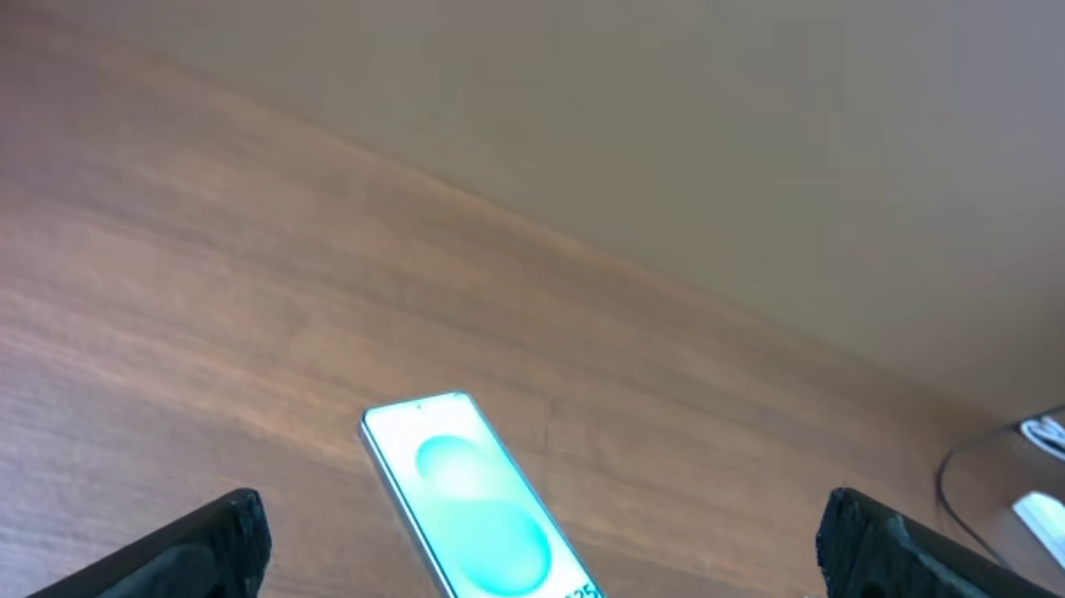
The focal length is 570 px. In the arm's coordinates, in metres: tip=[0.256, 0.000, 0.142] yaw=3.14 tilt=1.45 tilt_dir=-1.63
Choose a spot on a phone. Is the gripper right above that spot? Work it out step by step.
Phone: pixel (481, 526)
Spot straight below the gripper: below the image
Offset right in the image ≈ 0.038 m
Offset up in the image ≈ 0.111 m
Image right, in the arm's axes = (cos(yaw), sin(yaw)) = (cos(3.14), sin(3.14)) = (-1.000, 0.002)
Image up, in the arm's axes = (-sin(yaw), cos(yaw)) = (-0.002, -1.000)
Move = offset right × image right + offset up × image up = 0.038 × (-1.000, 0.002) + 0.111 × (-0.002, -1.000) = (-0.038, -0.111) m
New position = tip + move = (0.256, 0.000) + (-0.038, -0.111) = (0.218, -0.111) m
Distance to move = √((-0.038)² + (-0.111)²) = 0.117 m
Lined up (within 0.02 m)? 0.117 ≥ 0.02, so no
